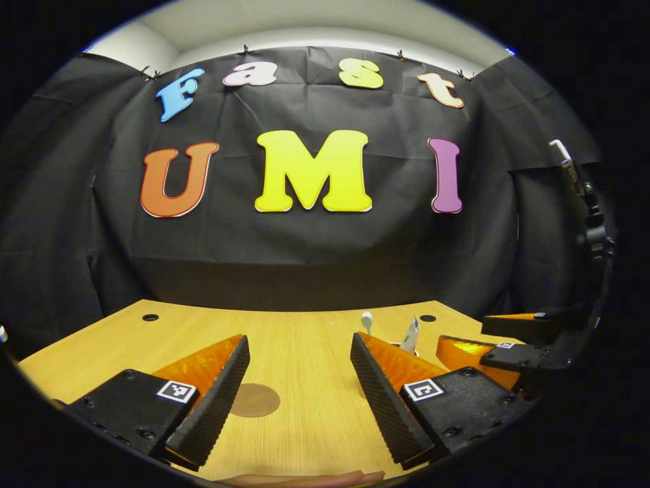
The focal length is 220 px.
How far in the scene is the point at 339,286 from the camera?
0.621 m

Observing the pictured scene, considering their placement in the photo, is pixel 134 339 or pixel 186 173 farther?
pixel 186 173

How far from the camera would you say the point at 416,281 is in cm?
66.4

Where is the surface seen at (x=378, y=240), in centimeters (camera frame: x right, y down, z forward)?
(16.0, -1.1, 62.9)

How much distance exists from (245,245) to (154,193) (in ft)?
1.214

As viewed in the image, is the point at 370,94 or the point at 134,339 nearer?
the point at 134,339

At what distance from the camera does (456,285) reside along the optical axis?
2.238 feet

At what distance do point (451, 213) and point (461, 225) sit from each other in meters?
0.068

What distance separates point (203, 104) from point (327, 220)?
66.6 centimetres

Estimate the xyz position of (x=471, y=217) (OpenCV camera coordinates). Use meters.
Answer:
(0.539, -0.110, 0.656)

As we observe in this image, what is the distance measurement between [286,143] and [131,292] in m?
0.764

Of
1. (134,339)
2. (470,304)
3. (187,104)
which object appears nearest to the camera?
(134,339)

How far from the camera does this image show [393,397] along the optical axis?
6.5cm

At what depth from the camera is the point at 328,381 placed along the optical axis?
0.289 metres

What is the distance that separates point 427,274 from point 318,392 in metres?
0.560

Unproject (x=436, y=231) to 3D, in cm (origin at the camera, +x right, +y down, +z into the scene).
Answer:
(37.5, -4.9, 65.8)

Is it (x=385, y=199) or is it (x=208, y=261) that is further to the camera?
(x=385, y=199)

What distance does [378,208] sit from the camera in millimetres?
627

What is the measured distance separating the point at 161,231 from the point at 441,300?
0.977 m

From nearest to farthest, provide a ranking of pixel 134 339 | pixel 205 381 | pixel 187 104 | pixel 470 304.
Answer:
pixel 205 381, pixel 134 339, pixel 187 104, pixel 470 304

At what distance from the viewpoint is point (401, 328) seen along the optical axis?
0.483 metres

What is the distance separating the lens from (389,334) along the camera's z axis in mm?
452

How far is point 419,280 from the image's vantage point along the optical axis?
666 millimetres
